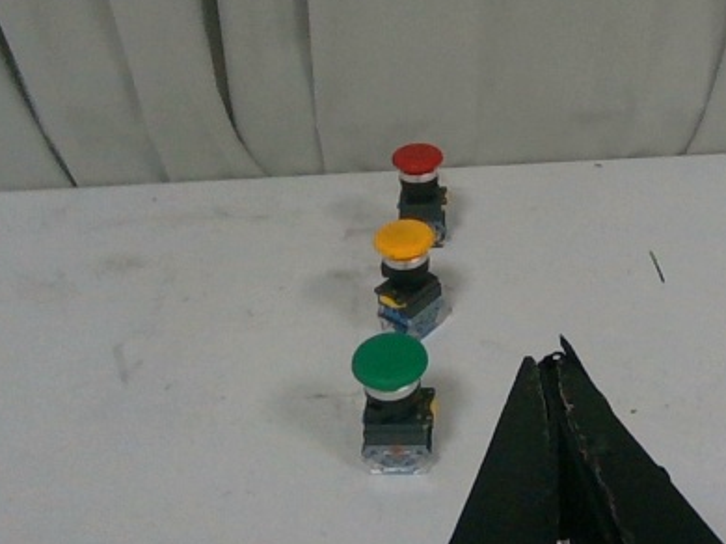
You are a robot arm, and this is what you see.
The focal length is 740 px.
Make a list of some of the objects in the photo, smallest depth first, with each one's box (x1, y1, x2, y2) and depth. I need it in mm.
- green push button: [352, 332, 428, 391]; 366 mm
- yellow push button: [374, 220, 436, 261]; 457 mm
- red push button: [393, 143, 443, 177]; 548 mm

